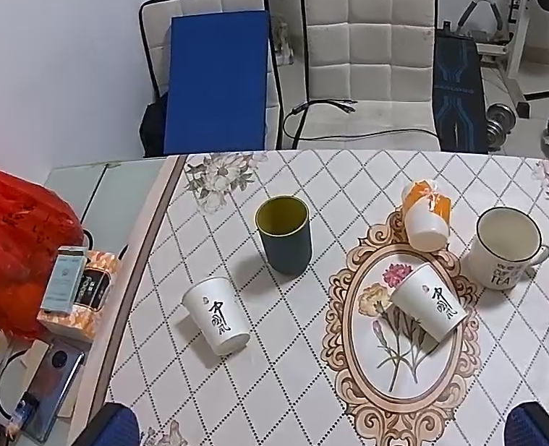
Report the depth value at the dark green cup at pixel (283,234).
570 millimetres.
Now find how far the dark green cup at pixel (283,234) is from the white paper cup at pixel (217,317).
135 millimetres.
Estimate the distance between the camera and the white enamel mug at pixel (504,247).
521 millimetres.
What depth does the camera see the orange-white cup at pixel (424,215) at?
596 millimetres.
Along the viewing direction, how far away is the spot at pixel (270,262)?
630 millimetres.
quick q: the white paper cup at pixel (217,317) farther from cam than the spot at pixel (337,71)?
No.
Who's closer to the camera, the spot at pixel (202,436) or the spot at pixel (267,286)?
The spot at pixel (202,436).
Distance of the spot at pixel (36,276) from the lens?
632 millimetres.
